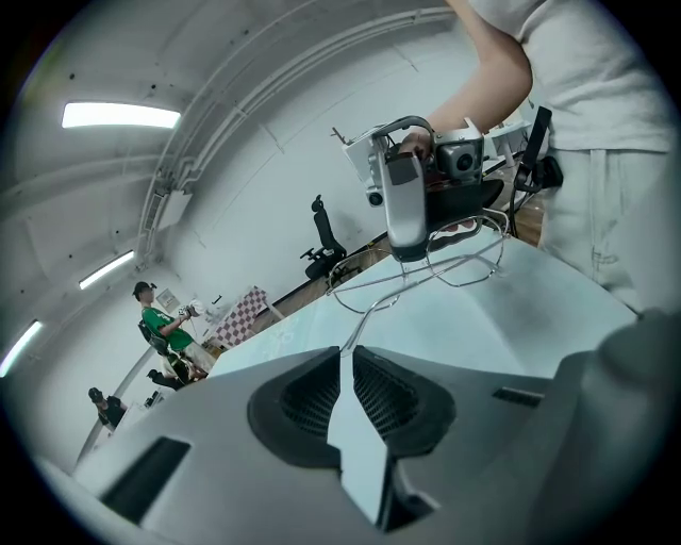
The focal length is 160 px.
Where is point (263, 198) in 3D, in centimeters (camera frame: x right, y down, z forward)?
(-141.2, -122.3, 249.8)

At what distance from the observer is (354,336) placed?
0.887 ft

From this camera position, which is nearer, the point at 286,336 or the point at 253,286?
the point at 286,336

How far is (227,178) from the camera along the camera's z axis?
2.304 meters

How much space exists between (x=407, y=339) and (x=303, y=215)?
2747mm

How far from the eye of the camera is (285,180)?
238.1 centimetres

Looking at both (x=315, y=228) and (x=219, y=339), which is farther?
(x=315, y=228)

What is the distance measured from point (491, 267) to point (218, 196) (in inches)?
145.64

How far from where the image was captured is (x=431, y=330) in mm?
198

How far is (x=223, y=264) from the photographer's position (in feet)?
10.022

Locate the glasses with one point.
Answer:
(375,309)

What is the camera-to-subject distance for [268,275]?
123.91 inches

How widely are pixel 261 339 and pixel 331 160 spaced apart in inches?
103.41

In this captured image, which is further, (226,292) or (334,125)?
(226,292)

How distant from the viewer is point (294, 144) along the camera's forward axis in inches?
83.78

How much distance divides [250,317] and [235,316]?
0.217m

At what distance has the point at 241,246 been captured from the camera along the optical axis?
287.9 centimetres

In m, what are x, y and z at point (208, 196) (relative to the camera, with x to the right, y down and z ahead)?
(-2.657, -1.411, 2.418)
